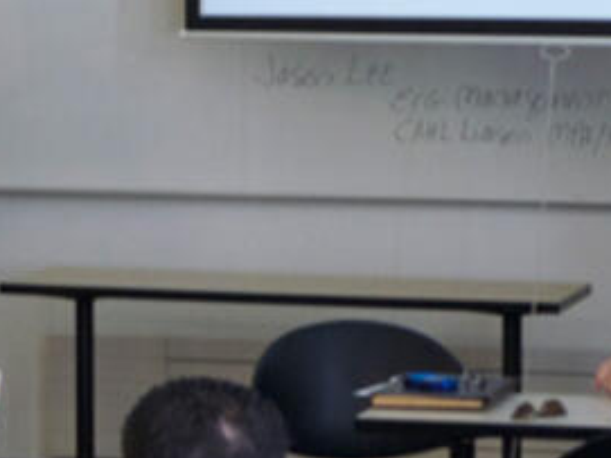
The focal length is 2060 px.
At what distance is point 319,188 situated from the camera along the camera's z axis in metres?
6.47

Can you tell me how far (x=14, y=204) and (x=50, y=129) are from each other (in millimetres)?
276

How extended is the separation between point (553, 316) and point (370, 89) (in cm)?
90

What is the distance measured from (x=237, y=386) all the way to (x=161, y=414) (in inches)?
4.3

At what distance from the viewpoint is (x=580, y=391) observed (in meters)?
6.42

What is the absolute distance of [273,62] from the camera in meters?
6.46

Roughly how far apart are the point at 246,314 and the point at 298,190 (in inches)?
18.0

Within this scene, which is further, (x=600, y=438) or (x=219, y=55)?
(x=219, y=55)

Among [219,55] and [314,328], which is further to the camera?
[219,55]

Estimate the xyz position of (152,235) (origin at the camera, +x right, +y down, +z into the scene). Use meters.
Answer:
(-0.49, 0.02, 6.57)

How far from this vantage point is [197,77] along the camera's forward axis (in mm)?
6498

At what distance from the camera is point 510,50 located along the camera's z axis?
636cm

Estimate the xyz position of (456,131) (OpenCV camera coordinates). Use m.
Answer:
(0.46, -0.30, 6.39)

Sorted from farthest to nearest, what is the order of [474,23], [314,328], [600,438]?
1. [474,23]
2. [314,328]
3. [600,438]

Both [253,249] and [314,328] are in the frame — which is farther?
[253,249]

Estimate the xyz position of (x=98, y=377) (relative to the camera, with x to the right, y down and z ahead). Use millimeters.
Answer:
(-675, 485, 6702)

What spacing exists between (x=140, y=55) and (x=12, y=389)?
3.89 ft

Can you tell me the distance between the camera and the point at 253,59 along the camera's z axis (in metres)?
6.47

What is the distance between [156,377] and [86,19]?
1171 mm

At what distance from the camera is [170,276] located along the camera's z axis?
6.32m

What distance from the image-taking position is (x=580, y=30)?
19.6ft

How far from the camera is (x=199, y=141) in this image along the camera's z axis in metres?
6.51

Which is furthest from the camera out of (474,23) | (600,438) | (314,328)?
(474,23)
